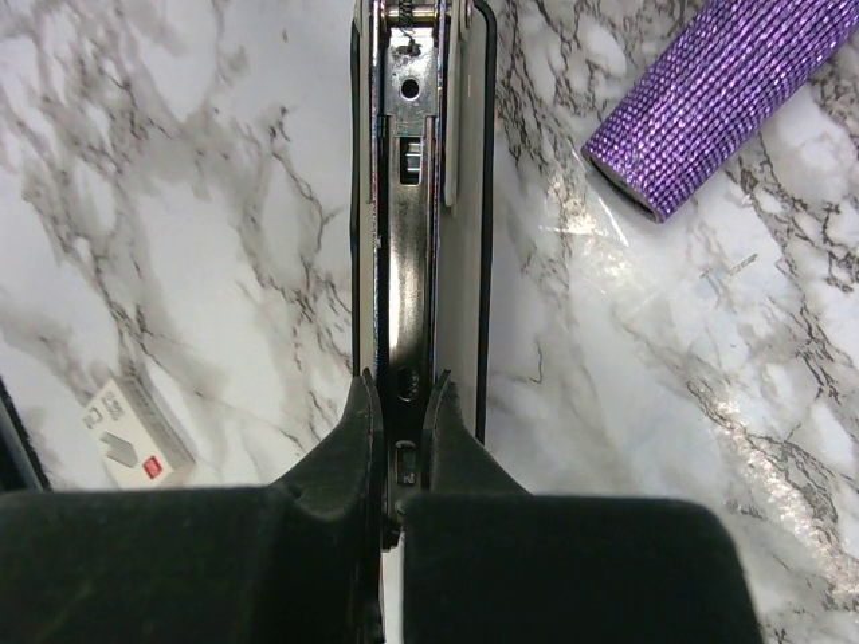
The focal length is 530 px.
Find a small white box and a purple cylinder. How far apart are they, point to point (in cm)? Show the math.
Small white box: at (144, 455), depth: about 23.8 cm
Purple cylinder: at (746, 52), depth: about 14.2 cm
Offset across the image: about 25.5 cm
Depth offset = 23.8 - 14.2 = 9.6 cm
Straight-line distance = sqrt(offset across the image^2 + depth offset^2) = sqrt(25.5^2 + 9.6^2) = 27.2 cm
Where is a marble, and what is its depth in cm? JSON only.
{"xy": [675, 358], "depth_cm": 18.3}
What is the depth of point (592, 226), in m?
0.191
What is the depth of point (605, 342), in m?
0.190
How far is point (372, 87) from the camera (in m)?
0.116
